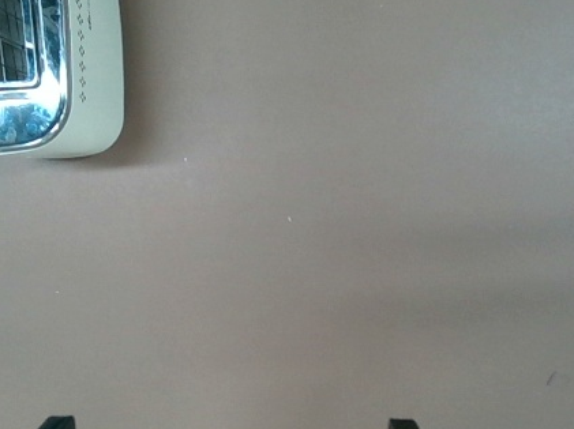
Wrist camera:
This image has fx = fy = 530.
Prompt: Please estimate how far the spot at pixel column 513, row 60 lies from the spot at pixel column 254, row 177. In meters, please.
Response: 0.32 meters

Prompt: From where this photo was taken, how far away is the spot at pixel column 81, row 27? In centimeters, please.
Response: 46 centimeters

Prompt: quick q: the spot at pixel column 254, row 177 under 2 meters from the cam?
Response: yes

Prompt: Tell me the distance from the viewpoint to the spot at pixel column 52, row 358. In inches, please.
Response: 25 inches

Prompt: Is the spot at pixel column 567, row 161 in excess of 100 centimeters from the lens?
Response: no

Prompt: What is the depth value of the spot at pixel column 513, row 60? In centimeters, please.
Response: 61 centimeters

